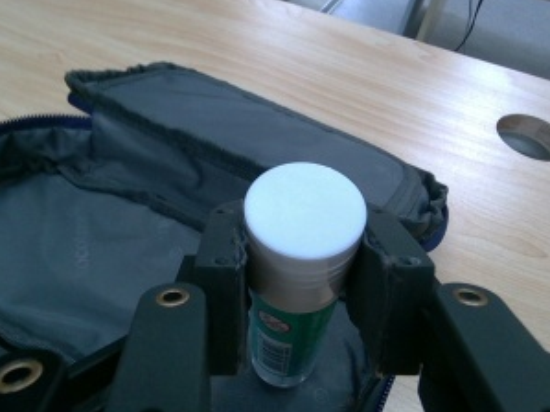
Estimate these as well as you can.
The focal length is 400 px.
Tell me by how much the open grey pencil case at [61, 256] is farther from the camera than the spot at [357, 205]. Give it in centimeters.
10.0 cm
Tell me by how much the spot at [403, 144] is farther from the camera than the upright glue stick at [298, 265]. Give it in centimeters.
19.3 cm
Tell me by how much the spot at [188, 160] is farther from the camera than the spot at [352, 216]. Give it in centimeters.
11.2 cm
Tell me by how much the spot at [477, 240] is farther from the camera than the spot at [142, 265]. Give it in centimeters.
3.5 cm
